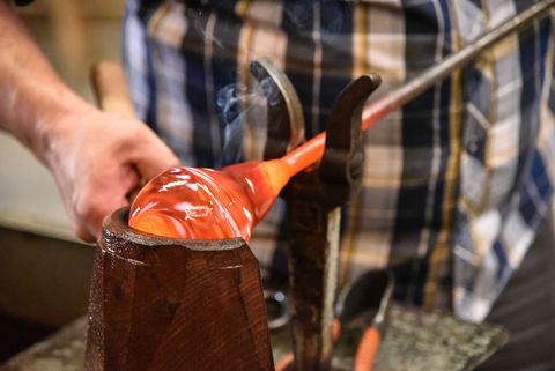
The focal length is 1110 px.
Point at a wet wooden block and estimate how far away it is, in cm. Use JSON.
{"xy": [176, 304], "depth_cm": 86.5}
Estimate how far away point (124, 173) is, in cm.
118.9
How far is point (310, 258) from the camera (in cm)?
109.2
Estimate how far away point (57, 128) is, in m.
1.257
